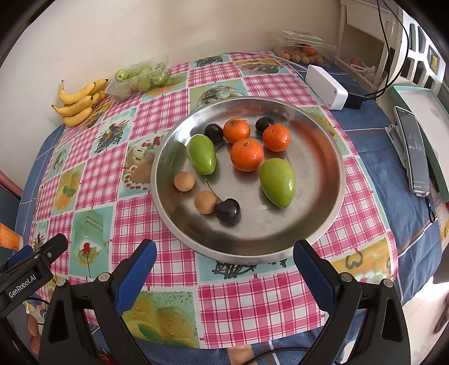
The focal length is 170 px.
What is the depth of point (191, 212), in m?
0.196
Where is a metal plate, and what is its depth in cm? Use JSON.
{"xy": [265, 235], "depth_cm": 17.4}
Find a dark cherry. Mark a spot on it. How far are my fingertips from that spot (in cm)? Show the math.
Where the fingertips would meet: at (225, 240), depth ≈ 12.9 cm
Dark cherry: at (214, 132), depth ≈ 22.2 cm
Forward = object depth - fingertip depth = 22.2 - 12.9 = 9.3 cm
Right of the fingertips ≈ -1.4 cm
Down from the fingertips ≈ -11.8 cm
Straight-line distance = sqrt(forward^2 + right^2 + down^2) = sqrt(9.3^2 + (-1.4)^2 + (-11.8)^2) = 15.1 cm
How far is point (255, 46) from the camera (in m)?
0.376
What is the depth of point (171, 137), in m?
0.217
